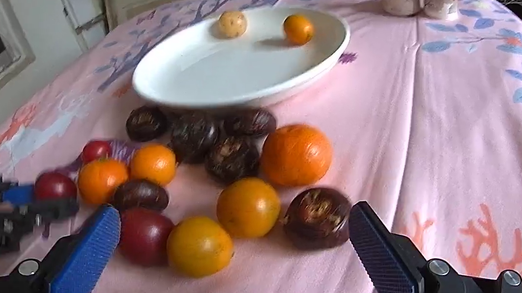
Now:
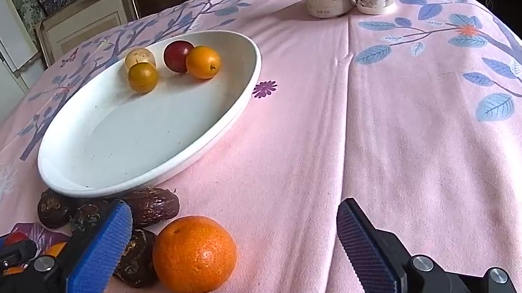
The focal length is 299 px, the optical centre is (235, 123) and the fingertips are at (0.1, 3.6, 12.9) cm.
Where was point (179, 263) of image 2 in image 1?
[292, 150]
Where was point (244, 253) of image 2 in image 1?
[332, 165]
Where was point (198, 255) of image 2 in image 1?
[308, 146]
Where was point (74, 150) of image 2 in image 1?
[169, 79]
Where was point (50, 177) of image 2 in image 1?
[148, 93]
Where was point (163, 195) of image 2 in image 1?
[266, 112]
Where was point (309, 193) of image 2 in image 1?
[384, 130]
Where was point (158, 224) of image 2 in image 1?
[260, 134]
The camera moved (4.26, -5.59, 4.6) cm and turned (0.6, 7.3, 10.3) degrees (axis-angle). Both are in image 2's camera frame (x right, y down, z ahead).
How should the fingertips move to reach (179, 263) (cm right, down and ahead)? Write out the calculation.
Same point in image 1: (292, 150)
Lens distortion: too large to triangulate
Depth by eye ≈ 13.7 cm
Right of the camera ≈ -2.8 cm
Down from the camera ≈ 7.0 cm
Offset = (right, down, depth) − fingertips = (-2.8, 7.0, 13.7) − (0.1, 3.6, 12.9) = (-2.9, 3.4, 0.8) cm
Would closing now pinch that exact spot? no
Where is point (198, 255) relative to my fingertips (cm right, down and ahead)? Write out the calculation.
Same point in image 1: (308, 146)
Lens distortion: too large to triangulate
Depth by eye ≈ 13.8 cm
Right of the camera ≈ -1.9 cm
Down from the camera ≈ 6.6 cm
Offset = (right, down, depth) − fingertips = (-1.9, 6.6, 13.8) − (0.1, 3.6, 12.9) = (-2.0, 3.0, 0.9) cm
Would closing now pinch that exact spot? no
